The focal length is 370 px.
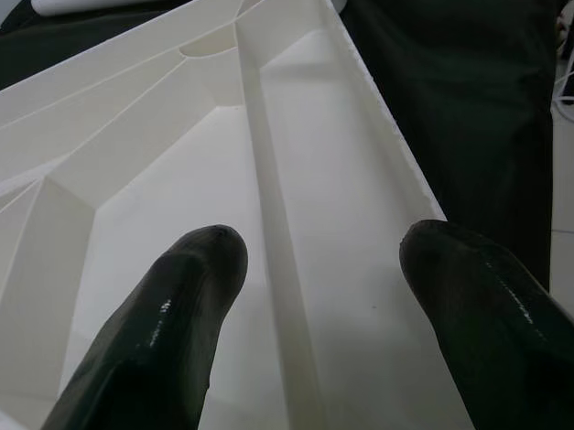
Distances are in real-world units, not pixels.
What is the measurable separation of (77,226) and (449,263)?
0.187 m

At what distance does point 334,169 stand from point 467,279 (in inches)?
4.05

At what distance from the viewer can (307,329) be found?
124mm

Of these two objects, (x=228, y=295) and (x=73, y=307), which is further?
(x=73, y=307)

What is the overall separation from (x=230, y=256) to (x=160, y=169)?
0.137 metres

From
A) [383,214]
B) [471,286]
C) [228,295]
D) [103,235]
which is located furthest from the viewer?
[103,235]

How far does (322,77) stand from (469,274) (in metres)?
0.161

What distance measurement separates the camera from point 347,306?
0.129m

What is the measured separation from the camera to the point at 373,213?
145 mm

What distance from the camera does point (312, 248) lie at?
0.480 feet

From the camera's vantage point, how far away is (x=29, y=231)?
0.172 meters

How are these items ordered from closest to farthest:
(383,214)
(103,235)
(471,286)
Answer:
1. (471,286)
2. (383,214)
3. (103,235)

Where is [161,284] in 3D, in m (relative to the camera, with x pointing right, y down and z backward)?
(-0.022, 0.012, -0.066)

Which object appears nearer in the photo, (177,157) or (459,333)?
(459,333)

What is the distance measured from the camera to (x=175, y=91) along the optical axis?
0.212 metres

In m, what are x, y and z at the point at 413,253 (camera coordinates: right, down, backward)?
(0.032, 0.010, -0.094)

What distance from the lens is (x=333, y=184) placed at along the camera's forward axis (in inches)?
6.41

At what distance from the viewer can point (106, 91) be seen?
0.230 m

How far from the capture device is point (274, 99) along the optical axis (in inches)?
8.22

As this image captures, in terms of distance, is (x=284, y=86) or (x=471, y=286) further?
(x=284, y=86)

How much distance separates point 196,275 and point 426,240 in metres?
0.054

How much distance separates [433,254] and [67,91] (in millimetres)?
236

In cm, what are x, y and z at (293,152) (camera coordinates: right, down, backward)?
(0.3, -3.0, -18.0)
